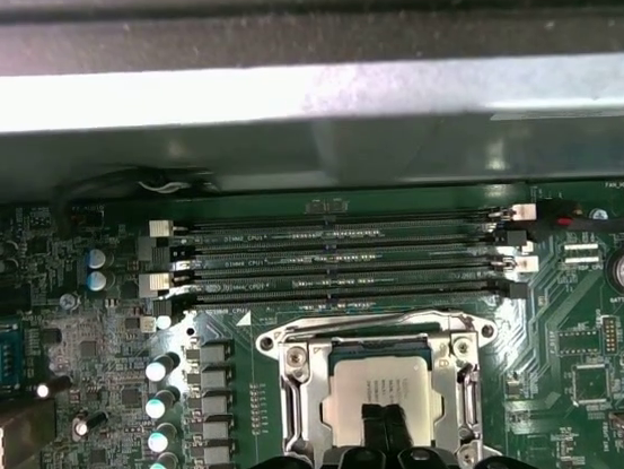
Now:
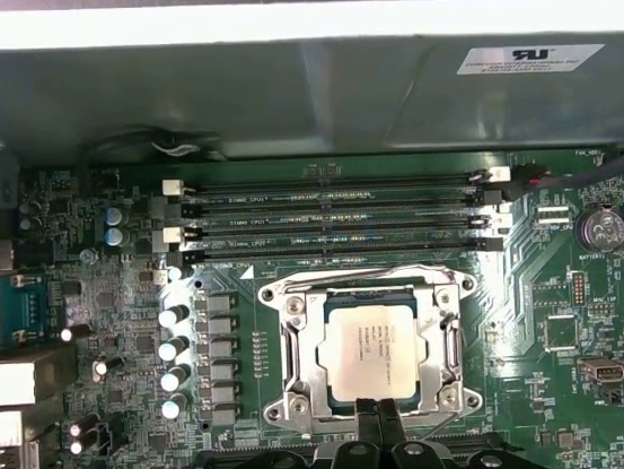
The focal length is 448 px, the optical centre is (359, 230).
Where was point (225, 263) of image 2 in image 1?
[219, 309]
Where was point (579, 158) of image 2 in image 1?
[609, 191]
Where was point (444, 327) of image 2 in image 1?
[461, 379]
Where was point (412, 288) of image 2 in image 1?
[426, 337]
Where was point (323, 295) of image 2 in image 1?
[327, 345]
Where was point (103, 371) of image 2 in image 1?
[83, 431]
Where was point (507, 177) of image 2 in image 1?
[532, 216]
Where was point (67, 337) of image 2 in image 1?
[43, 392]
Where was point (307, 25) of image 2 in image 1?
[307, 98]
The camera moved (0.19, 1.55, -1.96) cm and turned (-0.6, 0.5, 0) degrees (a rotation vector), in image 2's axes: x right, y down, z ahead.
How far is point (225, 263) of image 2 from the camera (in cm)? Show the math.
Same point in image 1: (219, 309)
Lens distortion: small
Without the rotation = (219, 309) rotated by (0.6, -0.5, 0) degrees = (215, 304)
Shift in y = 304 - 263 = 41 px
Pixels from centre = 304 - 230 = 74 px
Depth = (focal length · move down - pixels from centre · move ahead) / shift = (448 · 1.55 - 74 · (-1.96)) / 41 = (694.4 - (-145.04)) / 41 = 839.44 / 41 = 20.5 cm
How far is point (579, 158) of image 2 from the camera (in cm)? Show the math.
Same point in image 1: (609, 191)
Lens distortion: small
Without the rotation = (609, 191) rotated by (0.6, -0.5, 0) degrees = (604, 186)
Shift in y = 186 - 158 = 28 px
Pixels from centre = 186 - 230 = -44 px
Depth = (focal length · move down - pixels from centre · move ahead) / shift = (448 · 1.55 - (-44) · (-1.96)) / 28 = (694.4 - 86.24) / 28 = 608.16 / 28 = 21.7 cm
